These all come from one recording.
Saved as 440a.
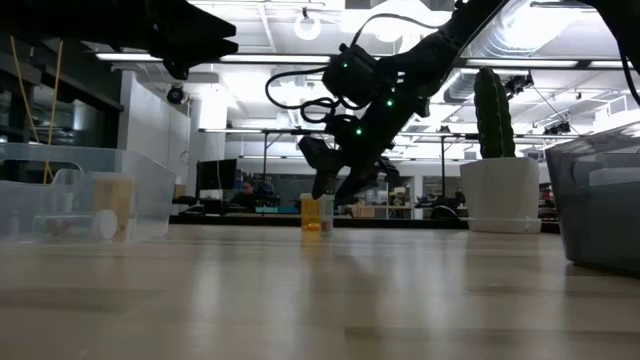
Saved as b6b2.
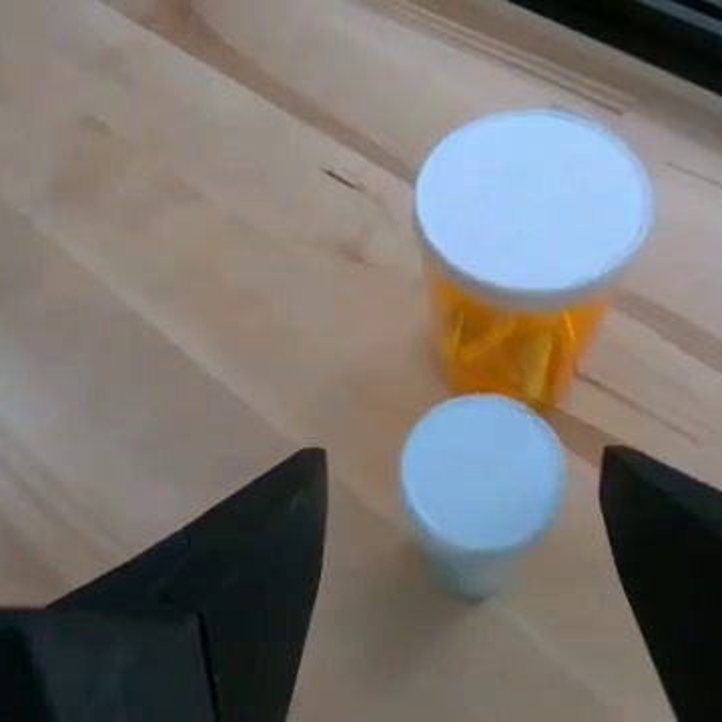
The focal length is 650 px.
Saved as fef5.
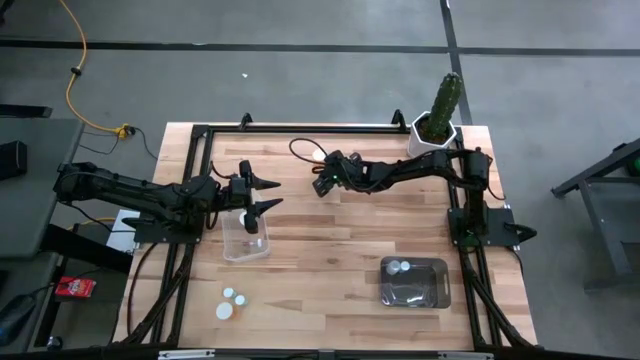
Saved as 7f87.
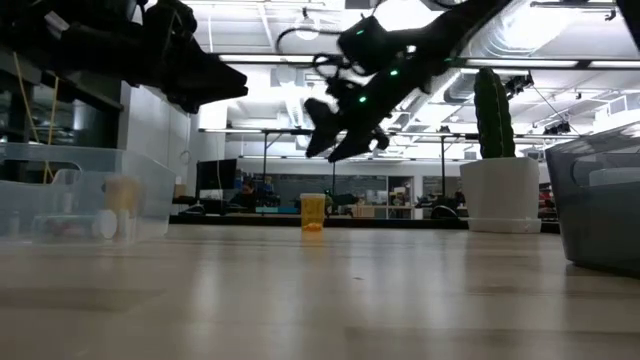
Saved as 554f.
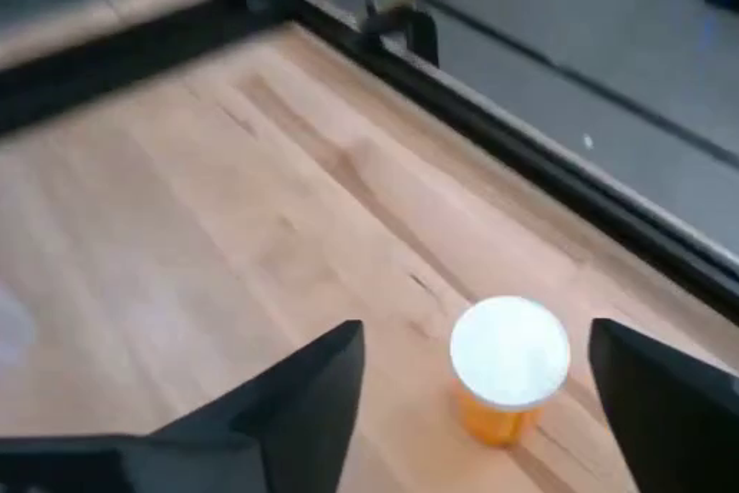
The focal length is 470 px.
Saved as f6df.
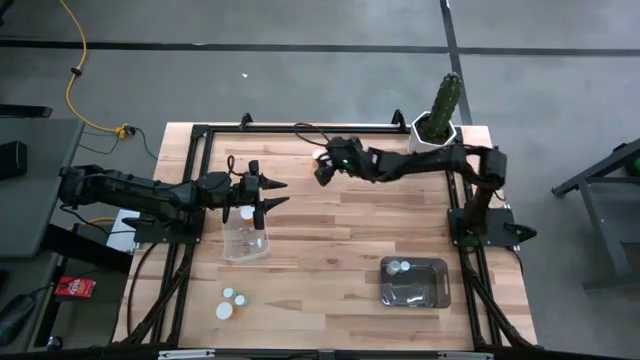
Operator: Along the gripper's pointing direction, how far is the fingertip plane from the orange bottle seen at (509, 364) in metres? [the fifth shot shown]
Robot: 0.051 m
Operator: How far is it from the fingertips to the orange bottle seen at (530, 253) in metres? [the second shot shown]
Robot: 0.040 m
